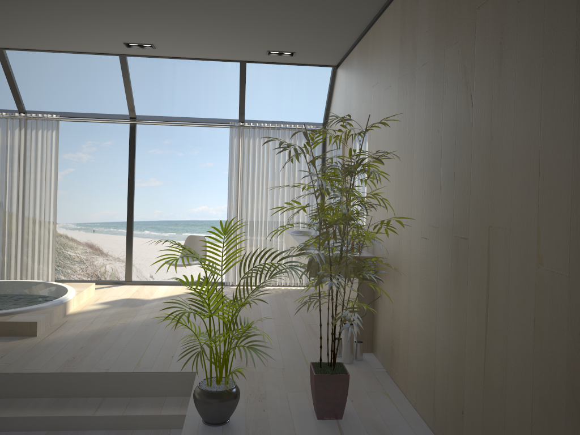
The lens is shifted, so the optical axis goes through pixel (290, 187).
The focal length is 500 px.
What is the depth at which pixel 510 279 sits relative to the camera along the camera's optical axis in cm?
200

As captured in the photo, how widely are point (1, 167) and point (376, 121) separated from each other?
4.67 m

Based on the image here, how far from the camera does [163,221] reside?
16.4 metres

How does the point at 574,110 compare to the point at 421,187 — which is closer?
the point at 574,110

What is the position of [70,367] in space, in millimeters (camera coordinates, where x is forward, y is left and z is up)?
(3504, 1534, -1261)

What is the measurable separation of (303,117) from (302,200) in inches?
410

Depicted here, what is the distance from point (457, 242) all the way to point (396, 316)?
1.12 metres

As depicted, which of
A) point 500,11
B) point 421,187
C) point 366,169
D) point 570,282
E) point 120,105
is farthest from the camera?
point 120,105

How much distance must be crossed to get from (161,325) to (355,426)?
2.40m

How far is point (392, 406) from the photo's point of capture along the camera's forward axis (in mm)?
3032

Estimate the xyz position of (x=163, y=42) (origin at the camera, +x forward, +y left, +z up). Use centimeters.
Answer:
(518, 131, 149)

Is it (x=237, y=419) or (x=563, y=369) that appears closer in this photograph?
(x=563, y=369)

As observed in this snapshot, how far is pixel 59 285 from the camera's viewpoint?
18.0 feet

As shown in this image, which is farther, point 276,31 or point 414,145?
point 276,31

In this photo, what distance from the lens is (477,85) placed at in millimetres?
2332

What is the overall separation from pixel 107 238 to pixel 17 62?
19.0 feet

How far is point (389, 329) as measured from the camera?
3.57 meters

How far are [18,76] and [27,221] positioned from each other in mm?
10046

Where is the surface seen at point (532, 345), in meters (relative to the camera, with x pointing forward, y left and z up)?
(1.84, -0.89, -0.58)

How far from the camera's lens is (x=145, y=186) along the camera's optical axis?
16.2 m

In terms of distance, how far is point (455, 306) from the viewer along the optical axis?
2498 millimetres

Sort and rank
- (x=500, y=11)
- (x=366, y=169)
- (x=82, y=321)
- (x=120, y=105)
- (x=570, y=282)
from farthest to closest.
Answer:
(x=120, y=105) > (x=82, y=321) > (x=366, y=169) > (x=500, y=11) > (x=570, y=282)

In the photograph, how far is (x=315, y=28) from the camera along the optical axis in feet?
15.0
